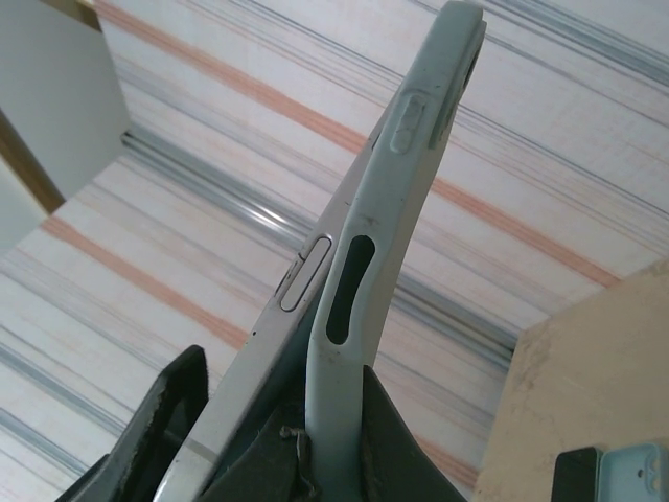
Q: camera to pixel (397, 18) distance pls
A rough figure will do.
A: 18 inches
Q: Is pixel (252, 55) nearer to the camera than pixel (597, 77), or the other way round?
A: Pixel (597, 77)
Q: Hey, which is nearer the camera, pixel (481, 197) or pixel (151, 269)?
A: Pixel (481, 197)
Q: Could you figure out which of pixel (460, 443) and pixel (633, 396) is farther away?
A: Pixel (460, 443)
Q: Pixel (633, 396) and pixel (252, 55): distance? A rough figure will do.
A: 26 inches
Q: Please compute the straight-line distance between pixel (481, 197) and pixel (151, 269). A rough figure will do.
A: 25 inches
